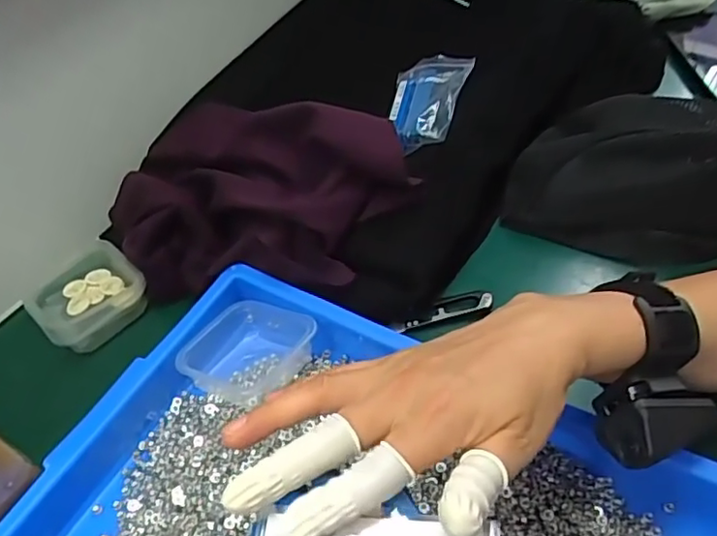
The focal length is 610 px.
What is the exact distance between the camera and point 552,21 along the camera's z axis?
25.36 inches

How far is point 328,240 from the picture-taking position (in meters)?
0.459

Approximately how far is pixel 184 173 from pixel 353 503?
0.340 m

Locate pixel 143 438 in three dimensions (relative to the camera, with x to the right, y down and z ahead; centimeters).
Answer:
(-15.1, 12.0, 42.5)

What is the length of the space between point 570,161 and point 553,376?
0.276 meters

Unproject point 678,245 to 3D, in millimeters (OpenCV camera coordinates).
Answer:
(250, -18, 478)

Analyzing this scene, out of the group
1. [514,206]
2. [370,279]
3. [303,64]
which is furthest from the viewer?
[303,64]

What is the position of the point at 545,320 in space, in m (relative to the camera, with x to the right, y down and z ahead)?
(0.090, 0.025, 0.294)

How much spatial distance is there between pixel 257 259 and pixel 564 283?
9.54 inches

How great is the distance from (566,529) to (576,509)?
0.014 meters

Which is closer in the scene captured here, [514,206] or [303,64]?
[514,206]

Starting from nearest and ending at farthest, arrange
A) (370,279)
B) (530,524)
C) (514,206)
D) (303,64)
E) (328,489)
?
1. (328,489)
2. (530,524)
3. (370,279)
4. (514,206)
5. (303,64)

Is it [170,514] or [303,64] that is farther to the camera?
[303,64]

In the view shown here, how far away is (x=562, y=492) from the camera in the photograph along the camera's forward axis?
36.7 cm

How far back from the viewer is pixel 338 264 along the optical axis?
456 millimetres

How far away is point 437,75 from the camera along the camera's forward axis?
0.575m

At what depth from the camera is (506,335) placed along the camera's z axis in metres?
0.284

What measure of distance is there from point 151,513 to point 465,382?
24.3 centimetres

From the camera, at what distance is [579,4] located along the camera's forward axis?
0.667 metres

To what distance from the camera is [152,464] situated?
1.339 ft

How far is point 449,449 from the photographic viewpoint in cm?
24.8

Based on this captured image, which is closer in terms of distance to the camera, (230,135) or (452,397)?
(452,397)

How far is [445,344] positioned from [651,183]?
31.0 centimetres
